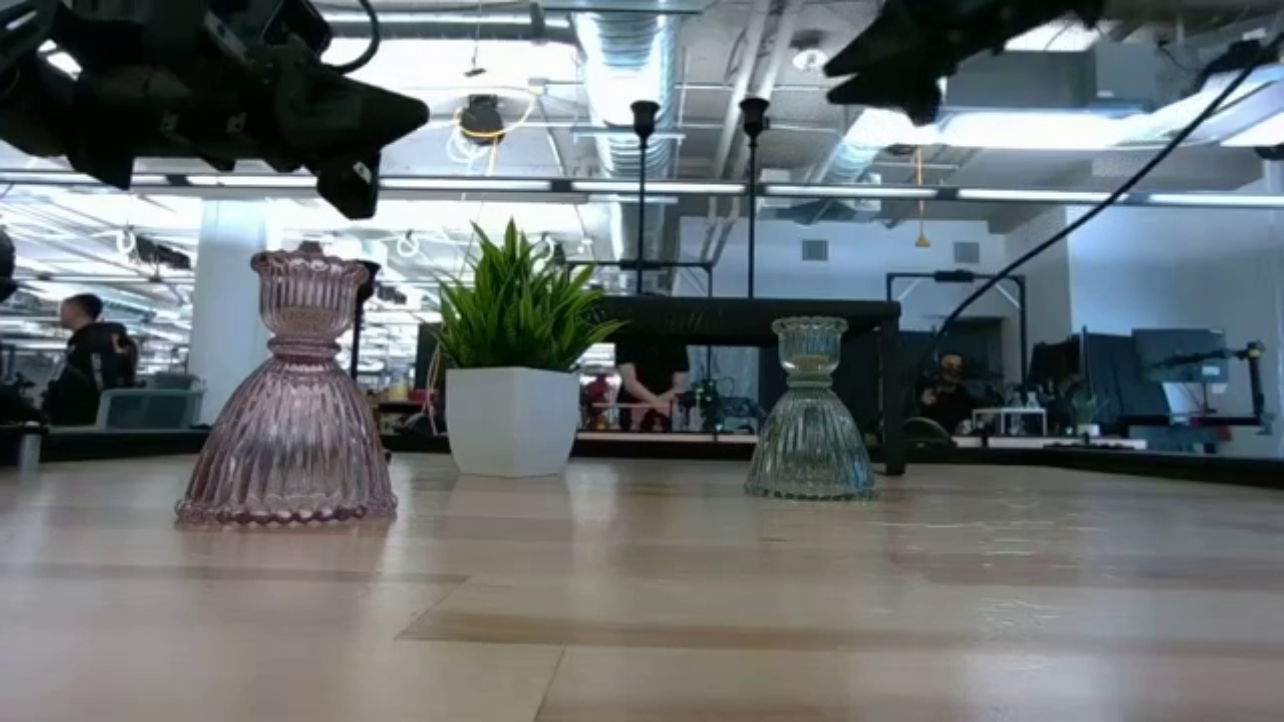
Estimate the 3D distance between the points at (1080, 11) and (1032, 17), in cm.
4.4
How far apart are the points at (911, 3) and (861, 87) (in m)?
0.082
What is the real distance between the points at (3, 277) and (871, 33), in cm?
64.0
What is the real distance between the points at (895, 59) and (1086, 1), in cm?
15.3
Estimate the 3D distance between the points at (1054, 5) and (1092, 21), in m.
0.034
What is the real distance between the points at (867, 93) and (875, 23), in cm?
6.1
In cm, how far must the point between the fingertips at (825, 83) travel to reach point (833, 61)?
2.4
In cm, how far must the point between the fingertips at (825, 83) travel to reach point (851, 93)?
2.8
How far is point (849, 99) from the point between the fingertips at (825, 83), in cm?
2.9
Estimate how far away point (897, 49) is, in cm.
52.2
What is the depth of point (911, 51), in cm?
52.0
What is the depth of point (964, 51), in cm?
54.0
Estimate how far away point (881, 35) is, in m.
0.537
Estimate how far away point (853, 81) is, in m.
0.587
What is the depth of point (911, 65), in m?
0.581
